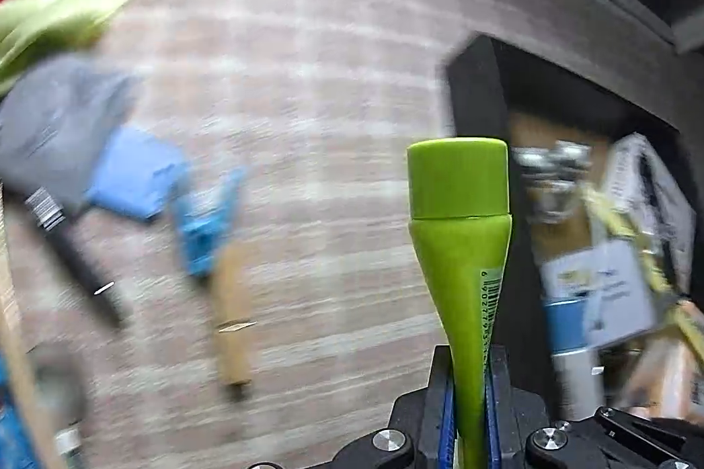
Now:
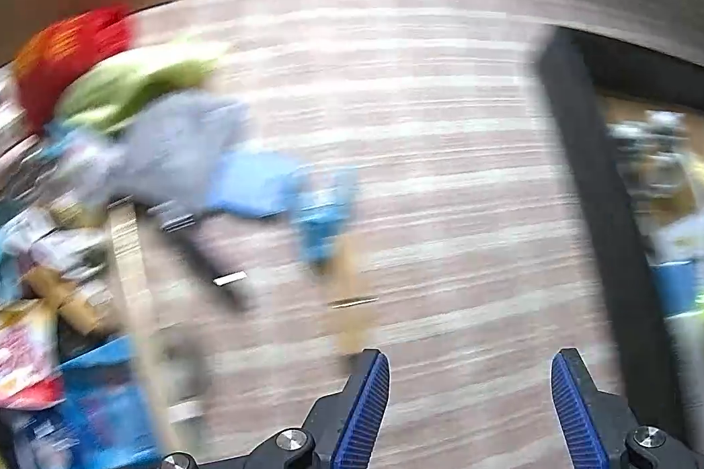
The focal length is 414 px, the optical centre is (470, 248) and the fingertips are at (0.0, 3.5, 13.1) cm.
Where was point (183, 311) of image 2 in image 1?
[55, 325]
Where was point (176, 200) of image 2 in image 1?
[46, 189]
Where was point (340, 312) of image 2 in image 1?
[218, 333]
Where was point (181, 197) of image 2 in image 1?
[54, 187]
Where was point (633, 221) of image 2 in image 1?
[529, 256]
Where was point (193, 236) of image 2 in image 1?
[67, 236]
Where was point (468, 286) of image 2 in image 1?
[353, 308]
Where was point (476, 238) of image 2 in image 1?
[365, 255]
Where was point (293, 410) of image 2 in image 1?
[171, 440]
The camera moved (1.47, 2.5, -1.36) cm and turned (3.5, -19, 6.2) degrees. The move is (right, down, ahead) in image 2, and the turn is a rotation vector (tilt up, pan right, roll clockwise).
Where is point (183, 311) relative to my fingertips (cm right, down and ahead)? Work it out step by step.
In image 1: (55, 325)
Lens distortion: too large to triangulate
Depth ≈ 16.6 cm
Right of the camera ≈ -14.1 cm
Down from the camera ≈ 3.1 cm
Offset = (right, down, depth) - fingertips = (-14.1, 3.1, 16.6) - (0.0, 3.5, 13.1) = (-14.1, -0.4, 3.5) cm
Between the fingers? no
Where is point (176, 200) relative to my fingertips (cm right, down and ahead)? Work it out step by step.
In image 1: (46, 189)
Lens distortion: too large to triangulate
Depth ≈ 17.3 cm
Right of the camera ≈ -15.2 cm
Down from the camera ≈ -2.5 cm
Offset = (right, down, depth) - fingertips = (-15.2, -2.5, 17.3) - (0.0, 3.5, 13.1) = (-15.2, -6.0, 4.2) cm
Between the fingers? no
